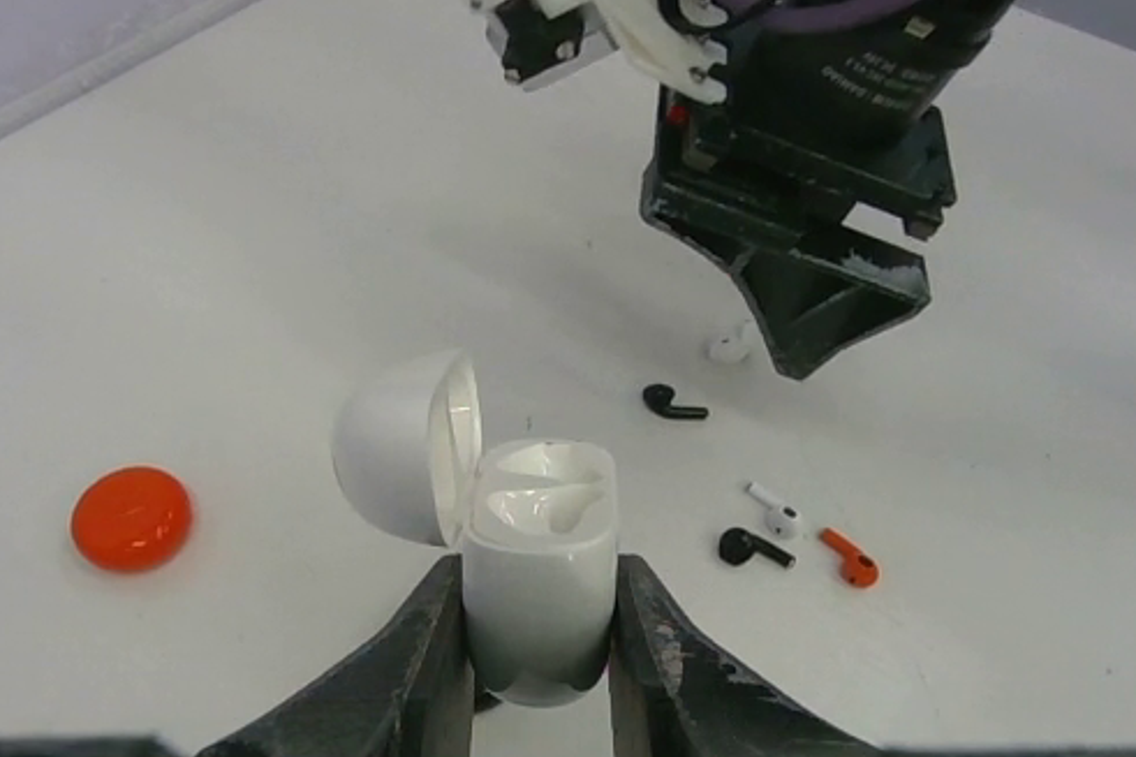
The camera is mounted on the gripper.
If the arm was aimed at the lid at 406,441 but stopped at the white earbud at 780,517, on which side of its target did it miss, left or right?
right
Turn this photo 90° to the right: does the lid at 406,441 end up below or above the white earbud at 780,517?
above
Using a heat-style depth colormap where near is light and far is dark, would the small round red disc at 133,517 or the lid at 406,441 be the lighter patch? Answer the lid at 406,441 or the small round red disc at 133,517.
the lid
